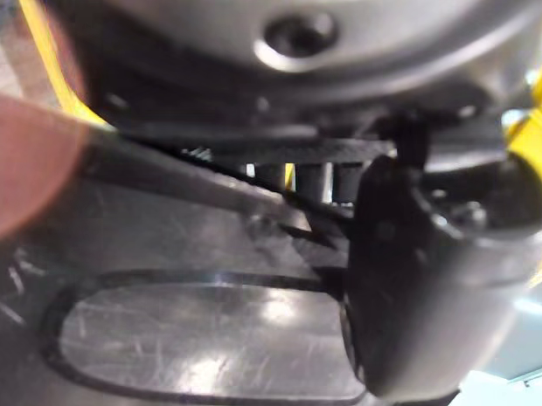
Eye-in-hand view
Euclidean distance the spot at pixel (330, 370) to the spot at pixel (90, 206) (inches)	4.0
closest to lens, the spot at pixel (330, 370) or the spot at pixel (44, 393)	spot at pixel (44, 393)
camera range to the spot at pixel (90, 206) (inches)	2.6
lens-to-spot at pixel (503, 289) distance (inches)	1.7
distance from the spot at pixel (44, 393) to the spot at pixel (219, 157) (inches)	3.6
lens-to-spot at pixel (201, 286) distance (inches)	3.1
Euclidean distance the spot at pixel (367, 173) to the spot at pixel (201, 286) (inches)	2.3
